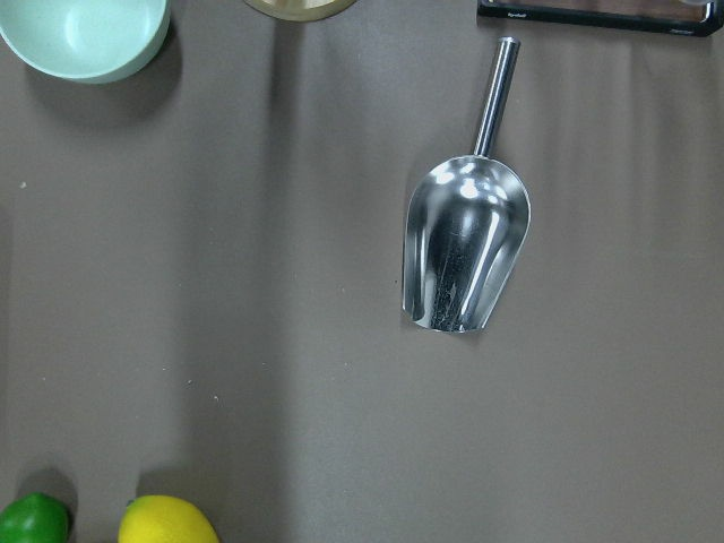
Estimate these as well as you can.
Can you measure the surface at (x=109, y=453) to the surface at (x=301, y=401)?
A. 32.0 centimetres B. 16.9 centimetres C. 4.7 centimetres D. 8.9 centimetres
B
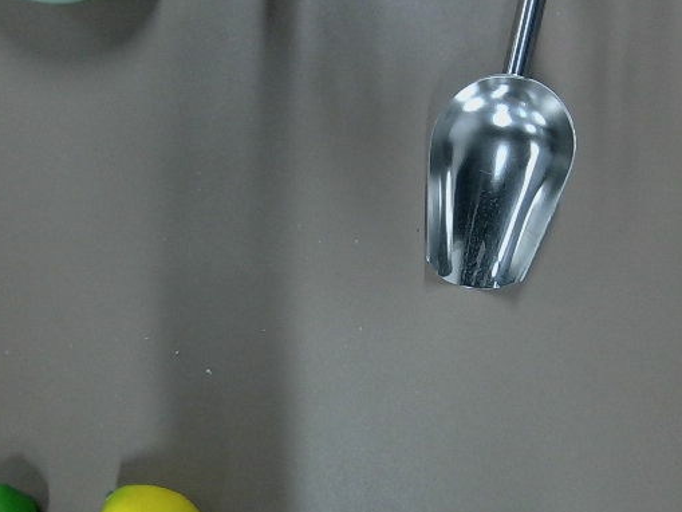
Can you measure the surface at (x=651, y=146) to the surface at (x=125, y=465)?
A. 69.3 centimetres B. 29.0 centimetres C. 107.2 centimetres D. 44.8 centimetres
D
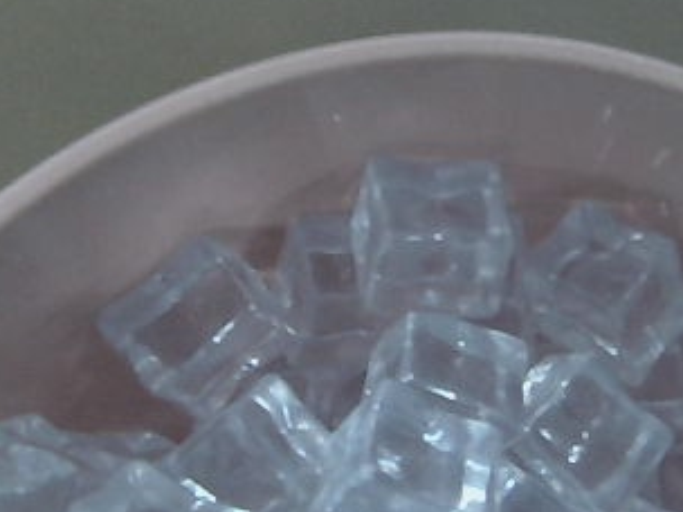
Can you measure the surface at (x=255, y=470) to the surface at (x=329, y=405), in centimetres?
1.8 centimetres
